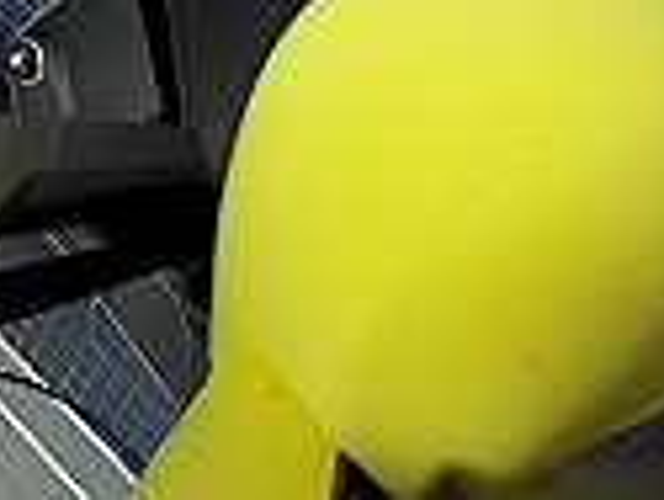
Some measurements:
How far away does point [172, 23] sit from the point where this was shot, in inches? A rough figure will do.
21 inches
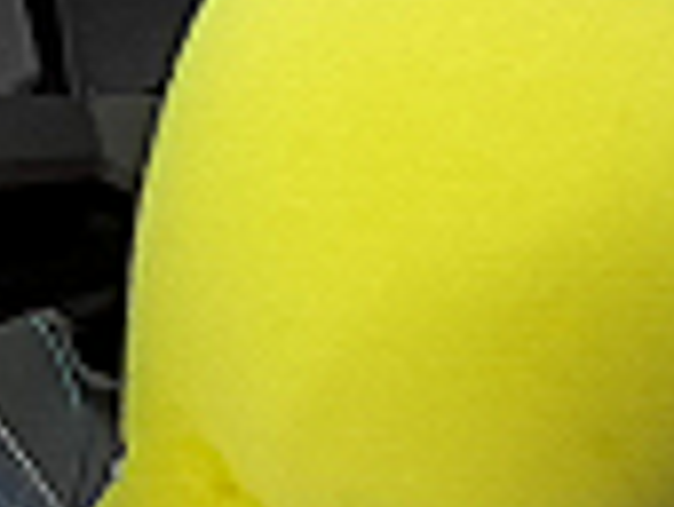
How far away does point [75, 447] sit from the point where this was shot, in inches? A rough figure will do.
19 inches
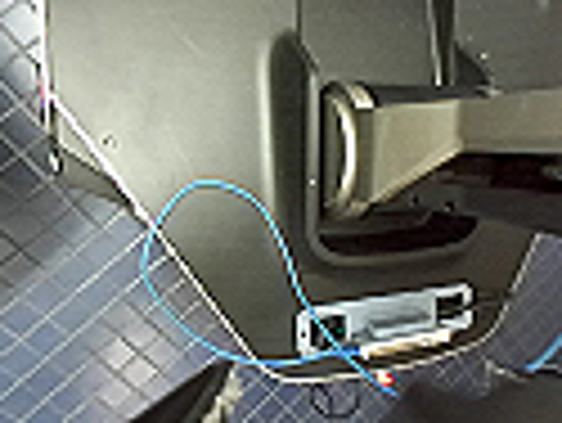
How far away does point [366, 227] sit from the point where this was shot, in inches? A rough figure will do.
18 inches
